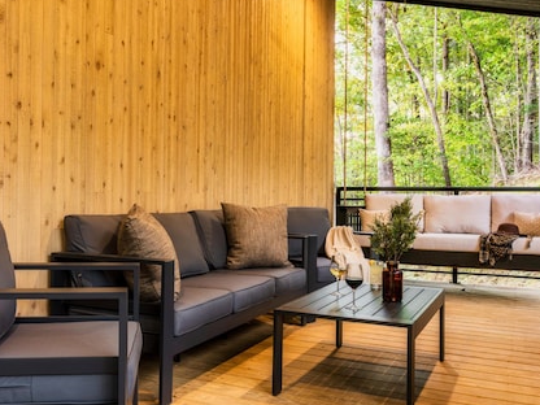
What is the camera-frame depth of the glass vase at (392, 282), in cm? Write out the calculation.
Opposite edges: (392, 262), (392, 303)
Real size across the line of sight: about 22.0 cm
Size in the image = 303 - 262 = 41 px
Focal length: about 570 px
Distance = focal length * real size / size in the image = 570 * 22.0 / 41 = 305.9 cm
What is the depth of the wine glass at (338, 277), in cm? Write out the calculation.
Opposite edges: (335, 256), (339, 297)
Real size across the line of sight: about 21.9 cm
Size in the image = sqrt((339 - 335)^2 + (297 - 256)^2) = 41 px
Distance = focal length * real size / size in the image = 570 * 21.9 / 41 = 304.5 cm
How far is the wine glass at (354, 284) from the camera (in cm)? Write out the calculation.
Opposite edges: (354, 262), (354, 312)
Real size across the line of sight: about 25.3 cm
Size in the image = 312 - 262 = 50 px
Distance = focal length * real size / size in the image = 570 * 25.3 / 50 = 288.4 cm
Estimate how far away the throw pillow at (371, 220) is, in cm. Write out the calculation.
Opposite edges: (359, 215), (388, 215)
Real size across the line of sight: about 32.8 cm
Size in the image = 388 - 359 = 29 px
Distance = focal length * real size / size in the image = 570 * 32.8 / 29 = 644.7 cm
